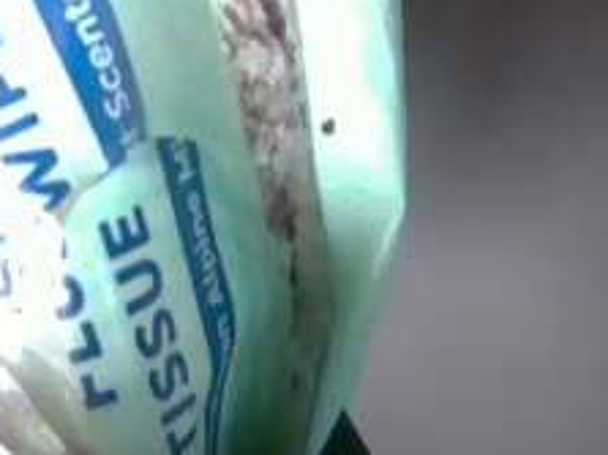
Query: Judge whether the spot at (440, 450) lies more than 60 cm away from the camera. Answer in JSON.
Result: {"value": false}
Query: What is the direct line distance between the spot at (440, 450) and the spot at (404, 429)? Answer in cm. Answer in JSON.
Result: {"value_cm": 1.0}
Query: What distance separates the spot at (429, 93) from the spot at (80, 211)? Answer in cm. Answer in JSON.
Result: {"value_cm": 15.4}
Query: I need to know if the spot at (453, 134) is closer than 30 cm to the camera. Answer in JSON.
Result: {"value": true}
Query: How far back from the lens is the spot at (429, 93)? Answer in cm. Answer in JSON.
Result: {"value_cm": 21.5}
